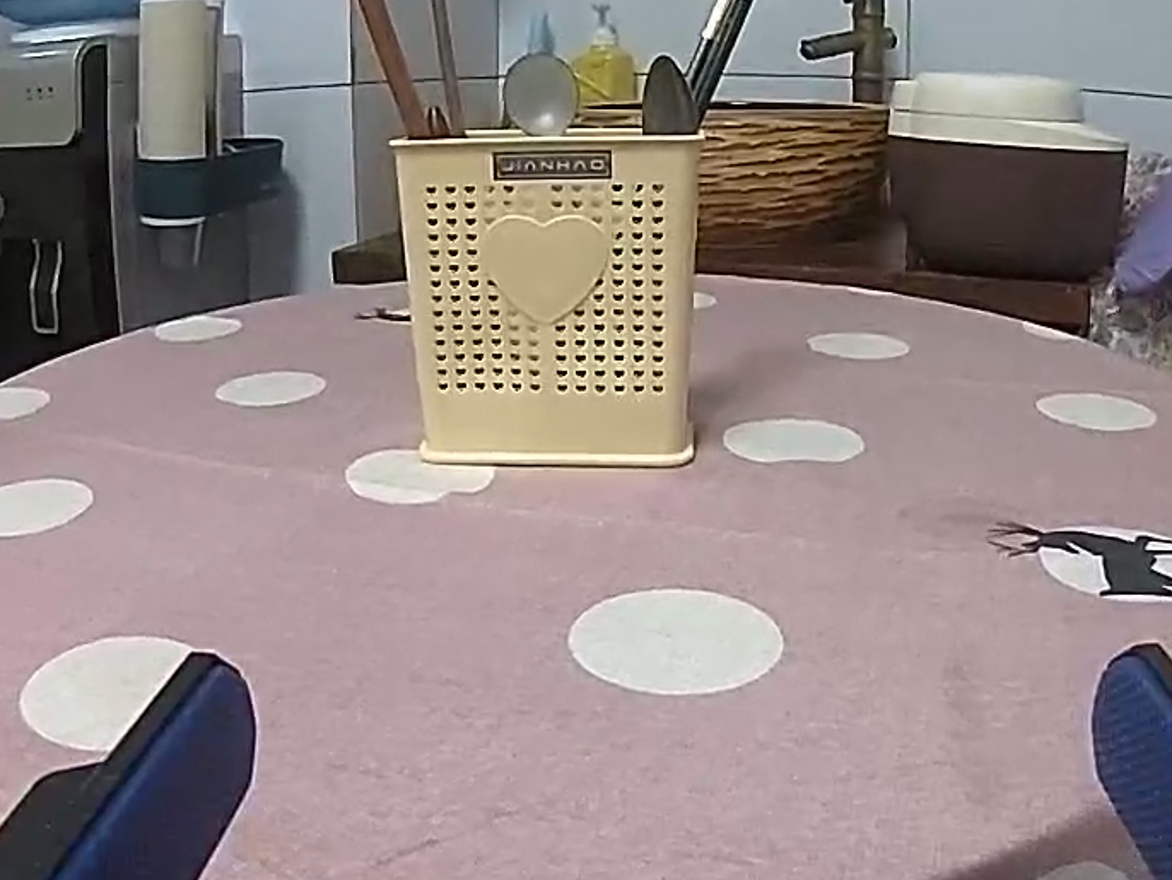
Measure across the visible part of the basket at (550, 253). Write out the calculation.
True span ≈ 13.1 cm
Edges: (410, 298), (692, 298)
Span in pixels = 692 - 410 = 282 px
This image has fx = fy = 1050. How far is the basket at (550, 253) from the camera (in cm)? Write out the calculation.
Distance = focal length * true span / span in pixels = 1050 * 13.1 / 282 = 48.8 cm
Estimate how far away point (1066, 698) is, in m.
0.302
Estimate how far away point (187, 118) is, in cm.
96.2
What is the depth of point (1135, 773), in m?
0.099
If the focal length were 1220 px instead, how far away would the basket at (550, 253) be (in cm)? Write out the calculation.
Distance = focal length * true span / span in pixels = 1220 * 13.1 / 282 = 56.7 cm
